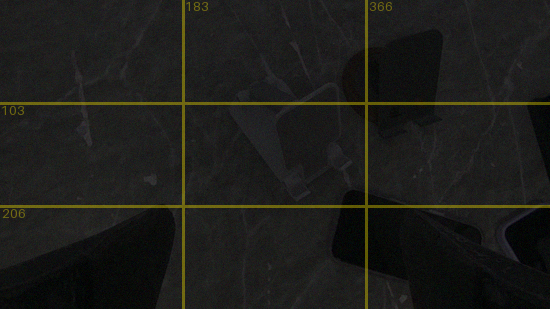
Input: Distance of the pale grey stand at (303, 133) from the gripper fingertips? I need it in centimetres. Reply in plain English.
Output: 18 cm away.
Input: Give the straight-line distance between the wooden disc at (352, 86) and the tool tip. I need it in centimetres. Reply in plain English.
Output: Around 30 cm to the wooden disc at (352, 86).
